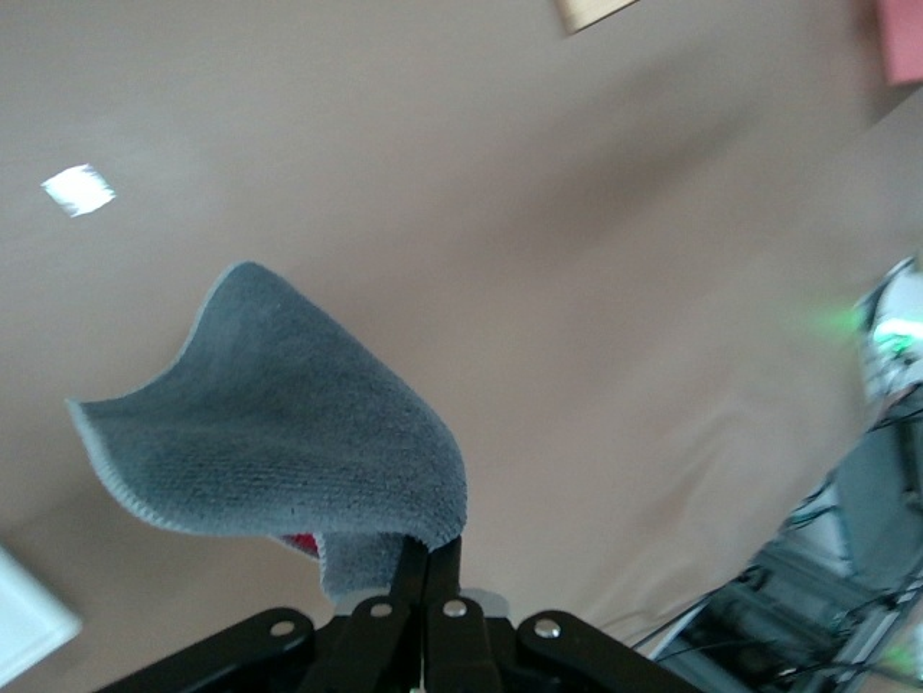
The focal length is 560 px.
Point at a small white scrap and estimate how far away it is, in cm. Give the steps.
Position in the image: (78, 188)
Edge pixels: (59, 203), (100, 176)
Size in pixels = √((100 − 59)² + (203 − 176)²) = 49 px
Physical size ≈ 3.7 cm
Distance from the camera = focal length × physical size / size in pixels = 560 × 3.7 / 49 = 42.3 cm
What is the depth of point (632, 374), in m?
0.75
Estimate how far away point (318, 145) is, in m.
0.52
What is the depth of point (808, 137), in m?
0.85
